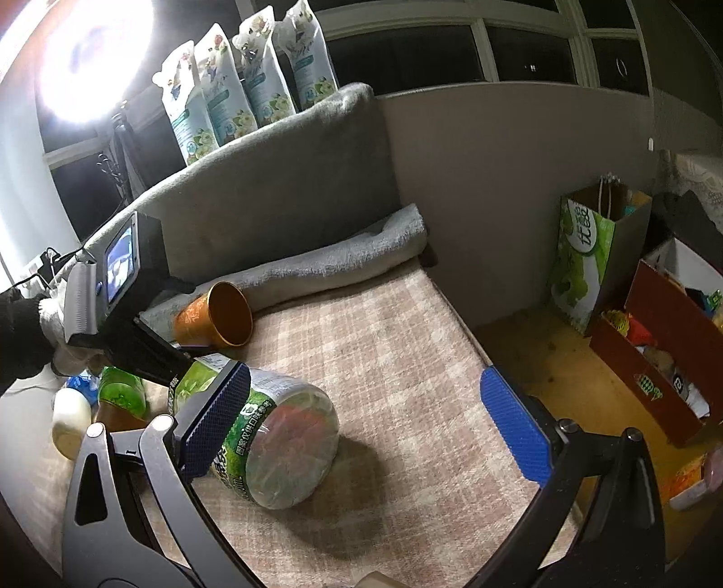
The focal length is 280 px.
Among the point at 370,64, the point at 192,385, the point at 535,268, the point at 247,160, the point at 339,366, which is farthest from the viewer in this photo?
the point at 370,64

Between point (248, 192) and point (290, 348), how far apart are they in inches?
7.22

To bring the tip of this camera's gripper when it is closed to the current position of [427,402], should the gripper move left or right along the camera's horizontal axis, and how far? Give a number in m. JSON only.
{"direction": "right", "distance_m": 0.043}

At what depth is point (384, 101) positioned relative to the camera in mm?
262

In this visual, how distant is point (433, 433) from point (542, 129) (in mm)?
413

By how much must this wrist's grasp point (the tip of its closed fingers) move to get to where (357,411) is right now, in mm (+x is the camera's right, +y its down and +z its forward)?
(-5, 54, 59)

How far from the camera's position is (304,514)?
0.425 feet

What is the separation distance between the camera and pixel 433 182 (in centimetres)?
32.3

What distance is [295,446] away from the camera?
0.419ft

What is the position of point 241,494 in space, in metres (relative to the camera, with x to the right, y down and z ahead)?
(-0.060, 0.103, 0.099)

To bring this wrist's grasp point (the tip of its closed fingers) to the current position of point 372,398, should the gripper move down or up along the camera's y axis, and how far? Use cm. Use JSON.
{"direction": "down", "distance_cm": 4.6}

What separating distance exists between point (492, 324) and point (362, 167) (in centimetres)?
39.2

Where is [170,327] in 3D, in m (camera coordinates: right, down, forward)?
(-0.267, 0.057, 0.316)

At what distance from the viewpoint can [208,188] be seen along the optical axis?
0.912 ft

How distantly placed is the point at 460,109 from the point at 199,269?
15.54 inches

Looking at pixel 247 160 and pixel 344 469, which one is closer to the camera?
pixel 344 469

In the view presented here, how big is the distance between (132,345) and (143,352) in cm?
1.3

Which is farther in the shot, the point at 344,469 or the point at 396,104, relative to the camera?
the point at 396,104

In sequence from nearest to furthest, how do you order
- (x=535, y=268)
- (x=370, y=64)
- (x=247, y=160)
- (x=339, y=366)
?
(x=339, y=366) < (x=247, y=160) < (x=535, y=268) < (x=370, y=64)

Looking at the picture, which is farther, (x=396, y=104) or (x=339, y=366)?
(x=396, y=104)

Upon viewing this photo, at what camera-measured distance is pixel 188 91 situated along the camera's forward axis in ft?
0.920

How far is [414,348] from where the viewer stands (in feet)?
0.719

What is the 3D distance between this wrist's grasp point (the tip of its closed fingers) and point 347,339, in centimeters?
12.2

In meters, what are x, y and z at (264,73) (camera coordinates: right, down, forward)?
(-0.146, -0.312, 0.302)

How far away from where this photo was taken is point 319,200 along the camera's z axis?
31.4 cm

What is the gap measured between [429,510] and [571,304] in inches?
18.44

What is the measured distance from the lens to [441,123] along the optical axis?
0.928 ft
